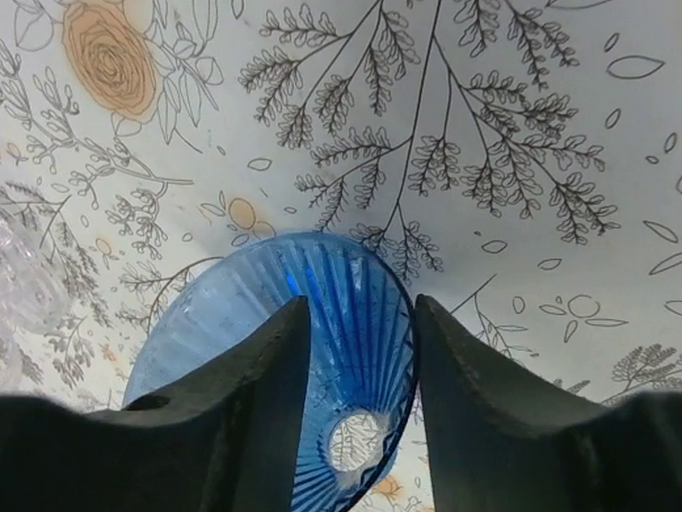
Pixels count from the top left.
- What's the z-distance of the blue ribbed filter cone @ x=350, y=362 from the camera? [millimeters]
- 168 mm
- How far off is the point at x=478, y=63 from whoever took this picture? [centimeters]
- 11.5 cm
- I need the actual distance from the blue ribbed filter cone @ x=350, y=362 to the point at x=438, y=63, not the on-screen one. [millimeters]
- 96 mm
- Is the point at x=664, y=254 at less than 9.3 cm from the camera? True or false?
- False
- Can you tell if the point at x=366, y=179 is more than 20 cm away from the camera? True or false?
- False
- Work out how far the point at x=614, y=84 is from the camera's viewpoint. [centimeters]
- 10.4 cm
